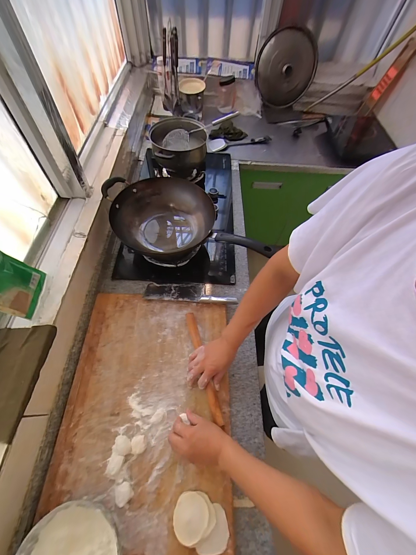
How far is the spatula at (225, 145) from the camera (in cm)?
113.9
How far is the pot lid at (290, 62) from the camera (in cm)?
121.1
